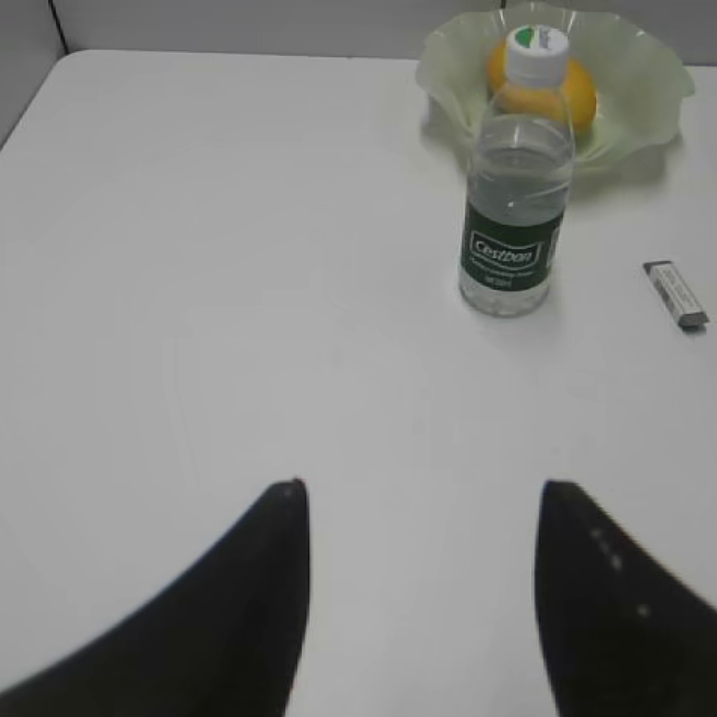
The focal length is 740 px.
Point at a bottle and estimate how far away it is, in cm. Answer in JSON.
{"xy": [523, 157], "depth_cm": 39.3}
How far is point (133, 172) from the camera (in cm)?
56.3
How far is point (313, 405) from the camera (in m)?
0.426
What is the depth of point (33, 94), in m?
0.628
